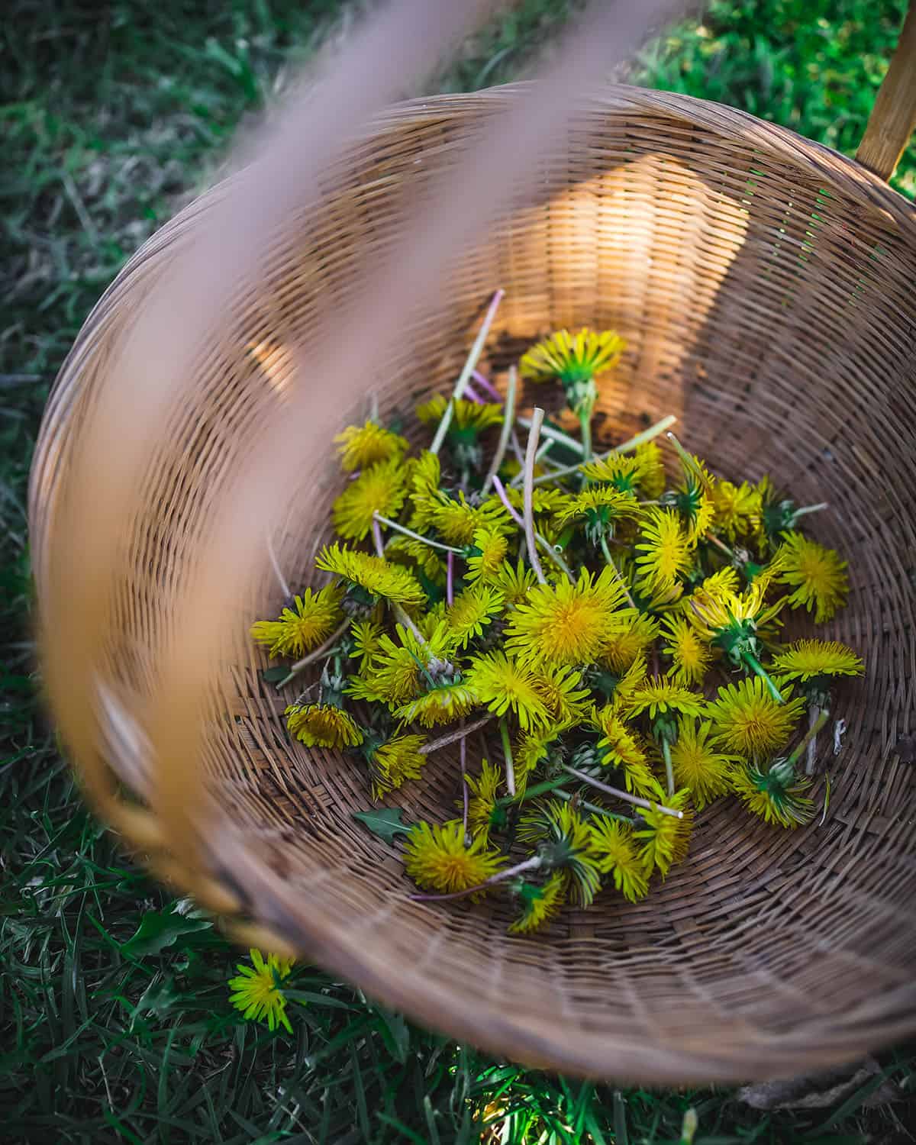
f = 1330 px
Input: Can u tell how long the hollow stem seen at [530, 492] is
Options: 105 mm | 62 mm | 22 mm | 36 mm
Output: 62 mm
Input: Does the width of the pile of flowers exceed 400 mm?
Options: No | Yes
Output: No
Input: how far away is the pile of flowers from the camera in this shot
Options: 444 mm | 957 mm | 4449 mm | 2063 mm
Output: 444 mm
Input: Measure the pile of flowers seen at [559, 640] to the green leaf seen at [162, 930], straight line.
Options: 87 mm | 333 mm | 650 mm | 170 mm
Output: 170 mm
